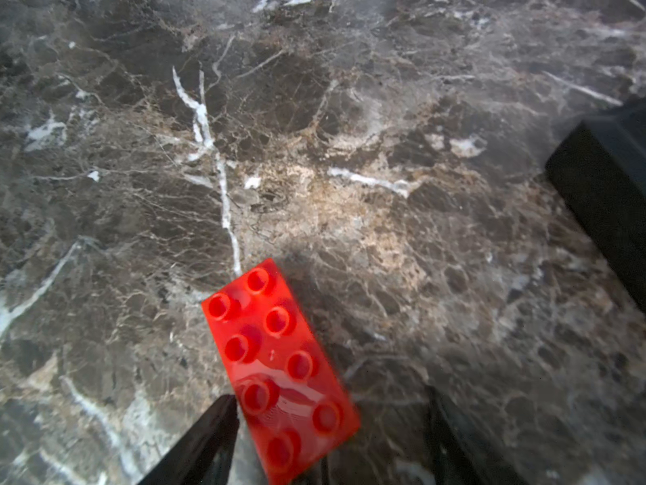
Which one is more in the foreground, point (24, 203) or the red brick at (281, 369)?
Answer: Pretty sure it's the red brick at (281, 369).
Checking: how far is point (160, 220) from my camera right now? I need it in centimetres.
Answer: Its depth is about 14.7 centimetres.
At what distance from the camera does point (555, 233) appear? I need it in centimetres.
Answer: Estimated at 11.3 centimetres.
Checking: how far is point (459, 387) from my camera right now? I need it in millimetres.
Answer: That's 98 millimetres.
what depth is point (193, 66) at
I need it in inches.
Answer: About 7.5 inches.
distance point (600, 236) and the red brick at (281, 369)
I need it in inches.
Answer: Close to 5.2 inches.
